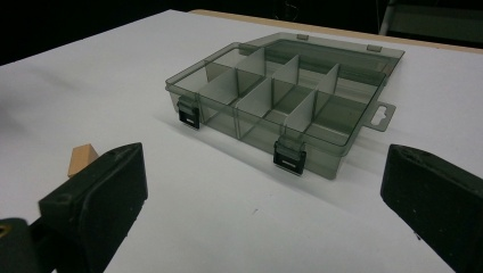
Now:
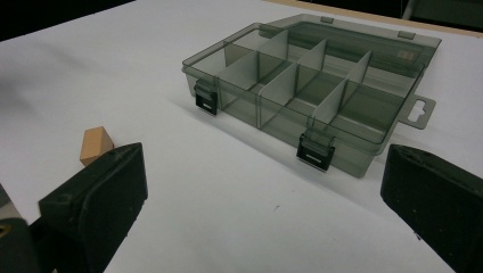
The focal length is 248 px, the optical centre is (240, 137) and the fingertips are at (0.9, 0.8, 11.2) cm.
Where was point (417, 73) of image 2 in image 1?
[379, 81]
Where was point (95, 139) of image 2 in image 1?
[82, 155]
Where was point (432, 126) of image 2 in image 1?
[394, 129]
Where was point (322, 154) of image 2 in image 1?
[295, 158]
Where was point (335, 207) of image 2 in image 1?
[309, 207]
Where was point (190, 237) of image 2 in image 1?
[177, 241]
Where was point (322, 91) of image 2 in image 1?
[296, 102]
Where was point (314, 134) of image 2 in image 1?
[288, 141]
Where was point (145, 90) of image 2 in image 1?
[131, 108]
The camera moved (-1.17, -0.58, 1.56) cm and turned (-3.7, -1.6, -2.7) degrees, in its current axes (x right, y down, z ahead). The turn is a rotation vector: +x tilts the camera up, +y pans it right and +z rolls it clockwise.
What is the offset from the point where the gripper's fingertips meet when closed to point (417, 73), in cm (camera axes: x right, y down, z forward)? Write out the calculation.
In image 1: (379, 81)
Lens distortion: small
Corrected for the turn = (379, 81) rotated by (3.7, 1.6, 2.7) degrees = (394, 70)
Parallax in x = 394 - 417 = -23 px
Pixels from centre = 394 - 240 = 154 px
Depth = (focal length * move right - pixels from centre * move ahead) / parallax = (248 * (-1.17) - 154 * 1.56) / (-23) = (-290.16 - 240.24) / (-23) = -530.4 / (-23) = 23.1 cm
Right of the camera ≈ 16.7 cm
Down from the camera ≈ -6.0 cm
From the fingertips = (right, down, depth) - fingertips = (16.7, -6.0, 23.1) - (0.9, 0.8, 11.2) = (15.8, -6.8, 11.9) cm
Would closing now pinch that exact spot? no
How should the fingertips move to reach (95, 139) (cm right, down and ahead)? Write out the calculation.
In image 1: (82, 155)
Lens distortion: small
Corrected for the turn = (82, 155) rotated by (3.7, 1.6, 2.7) degrees = (92, 132)
Parallax in y = 132 - 139 = -7 px, too small to triangulate
Estimated depth ≈ 20.1 cm
Right of the camera ≈ -11.9 cm
Down from the camera ≈ 0.2 cm
From the fingertips = (right, down, depth) - fingertips = (-11.9, 0.2, 20.1) - (0.9, 0.8, 11.2) = (-12.8, -0.6, 8.9) cm
Would closing now pinch that exact spot? no
